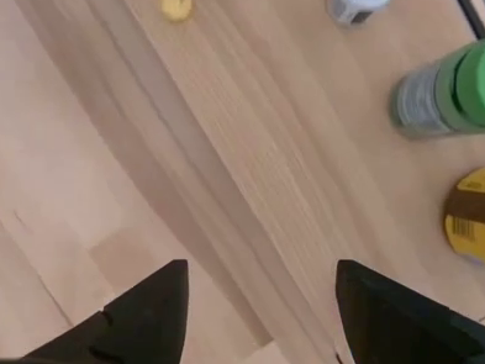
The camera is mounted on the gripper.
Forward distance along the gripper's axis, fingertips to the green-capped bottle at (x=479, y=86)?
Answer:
Approx. 10.2 centimetres
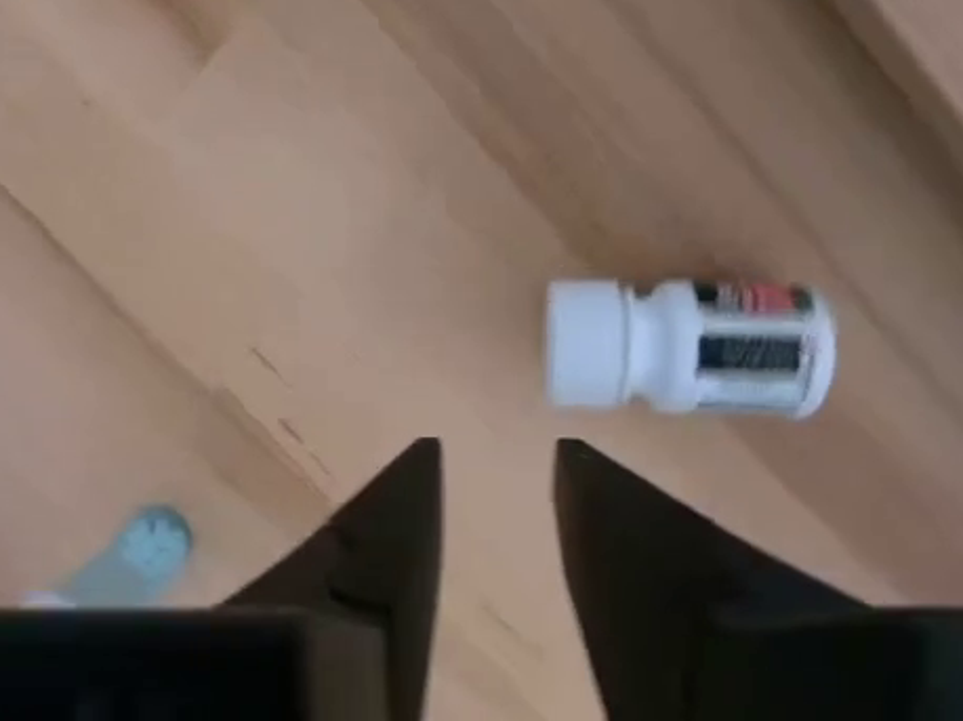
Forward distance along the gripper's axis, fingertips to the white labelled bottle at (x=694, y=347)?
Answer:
Approx. 5.8 centimetres
